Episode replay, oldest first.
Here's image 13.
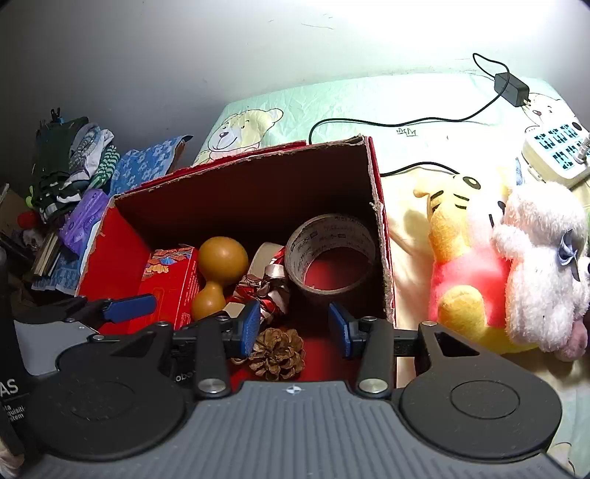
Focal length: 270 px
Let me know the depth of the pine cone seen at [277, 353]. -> About 222 mm.
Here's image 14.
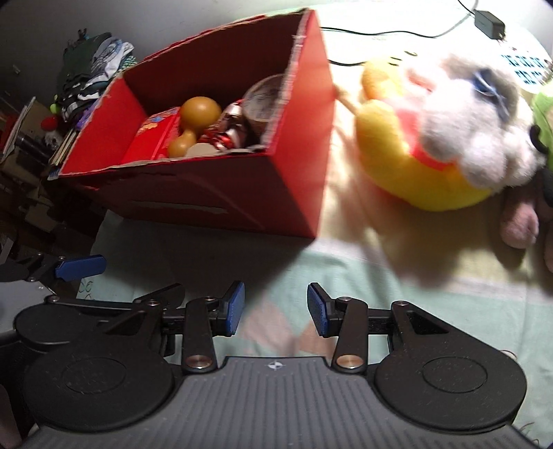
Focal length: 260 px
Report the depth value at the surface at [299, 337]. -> About 206 mm.
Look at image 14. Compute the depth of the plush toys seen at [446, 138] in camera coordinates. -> About 118 mm.
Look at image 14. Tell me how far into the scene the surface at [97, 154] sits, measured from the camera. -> About 282 mm.
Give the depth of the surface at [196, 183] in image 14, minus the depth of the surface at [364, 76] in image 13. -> -321 mm.
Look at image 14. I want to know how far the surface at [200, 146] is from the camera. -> About 283 mm.
